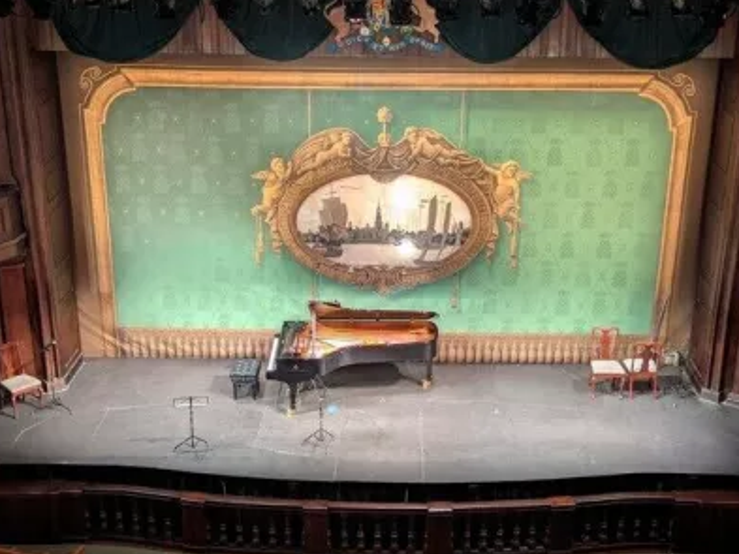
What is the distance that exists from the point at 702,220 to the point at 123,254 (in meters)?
6.76

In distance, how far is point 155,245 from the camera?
1267cm

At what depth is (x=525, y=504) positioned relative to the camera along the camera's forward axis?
921 centimetres

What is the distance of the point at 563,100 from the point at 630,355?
10.6ft

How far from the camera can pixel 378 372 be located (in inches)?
494

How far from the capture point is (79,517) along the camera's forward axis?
9.51 m

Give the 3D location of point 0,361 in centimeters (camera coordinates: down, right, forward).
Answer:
(93, -404, 1184)

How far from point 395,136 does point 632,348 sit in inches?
151

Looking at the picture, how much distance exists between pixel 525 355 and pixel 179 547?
518 centimetres

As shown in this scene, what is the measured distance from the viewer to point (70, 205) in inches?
493

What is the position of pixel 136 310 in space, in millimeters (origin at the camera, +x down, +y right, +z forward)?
(408, -2803, 12967)

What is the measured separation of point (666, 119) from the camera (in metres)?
12.0

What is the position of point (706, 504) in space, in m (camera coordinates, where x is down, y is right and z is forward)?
(1.97, 2.91, 9.22)

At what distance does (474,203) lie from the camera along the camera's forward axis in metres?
12.3

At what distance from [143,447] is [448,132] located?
15.6ft

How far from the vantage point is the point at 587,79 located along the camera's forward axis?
11746 millimetres

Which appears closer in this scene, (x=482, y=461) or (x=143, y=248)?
(x=482, y=461)

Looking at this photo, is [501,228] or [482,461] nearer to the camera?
[482,461]

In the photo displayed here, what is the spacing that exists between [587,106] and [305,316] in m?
4.09

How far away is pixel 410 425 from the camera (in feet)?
37.0

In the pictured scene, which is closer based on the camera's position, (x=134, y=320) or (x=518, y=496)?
(x=518, y=496)
